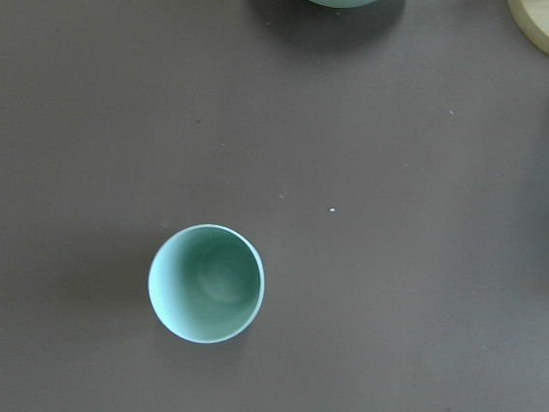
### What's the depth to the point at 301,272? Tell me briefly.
Roughly 36.9 centimeters from the viewpoint.

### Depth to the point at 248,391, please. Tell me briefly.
Roughly 37.1 centimeters.

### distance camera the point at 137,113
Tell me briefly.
Depth: 38.6 centimeters.

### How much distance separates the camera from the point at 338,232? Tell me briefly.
36.7 centimeters or so.

